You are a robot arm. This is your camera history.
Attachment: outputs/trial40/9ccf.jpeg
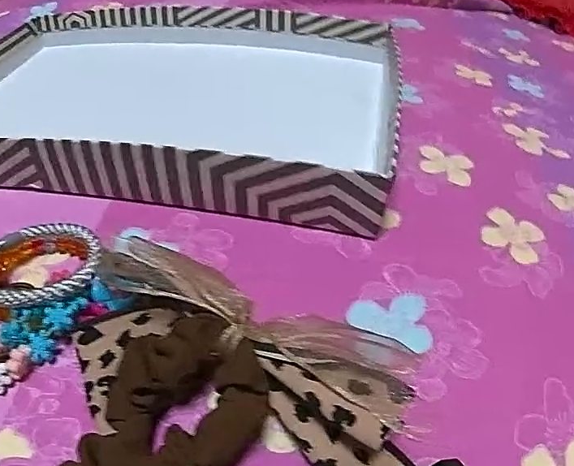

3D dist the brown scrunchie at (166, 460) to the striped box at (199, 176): 13.6 cm
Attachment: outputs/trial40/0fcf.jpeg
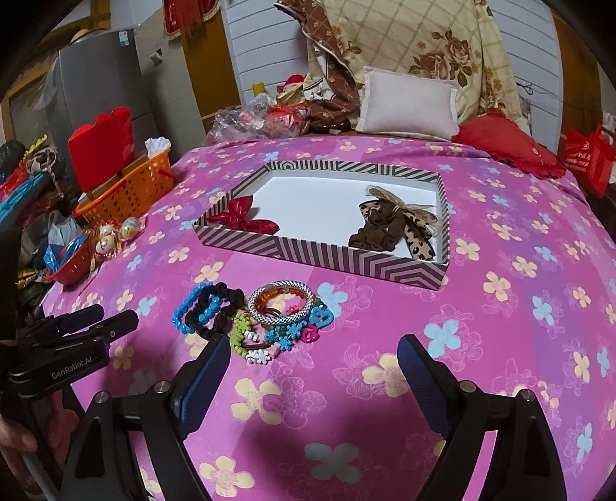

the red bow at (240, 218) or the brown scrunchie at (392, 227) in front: The brown scrunchie
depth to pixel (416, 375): 8.9 cm
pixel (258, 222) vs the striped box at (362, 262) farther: Pixel (258, 222)
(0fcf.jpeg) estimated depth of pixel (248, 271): 27.7 cm
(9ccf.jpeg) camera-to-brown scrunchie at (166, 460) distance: 13.3 cm
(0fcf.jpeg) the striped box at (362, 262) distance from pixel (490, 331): 14.9 cm
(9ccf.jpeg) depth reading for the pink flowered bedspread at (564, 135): 35.2 cm
